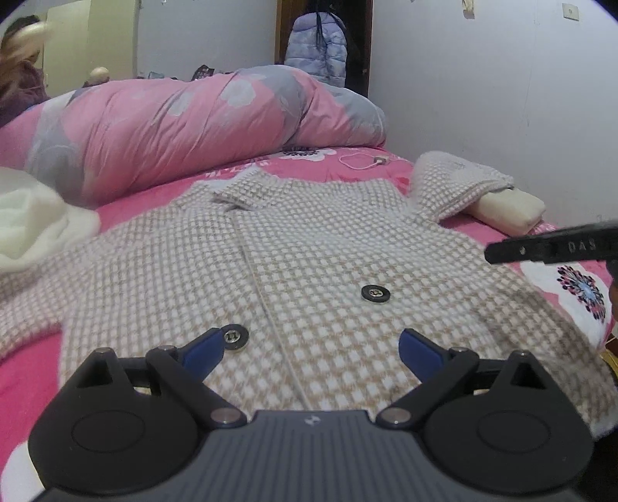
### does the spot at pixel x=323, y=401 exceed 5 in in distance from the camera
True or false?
True

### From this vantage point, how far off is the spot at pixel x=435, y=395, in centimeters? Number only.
6.9

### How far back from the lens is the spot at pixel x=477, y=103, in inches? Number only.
45.7

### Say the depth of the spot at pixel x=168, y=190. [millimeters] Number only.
549

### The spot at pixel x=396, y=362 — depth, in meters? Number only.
0.200

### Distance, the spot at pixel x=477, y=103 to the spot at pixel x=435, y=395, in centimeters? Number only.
164.0

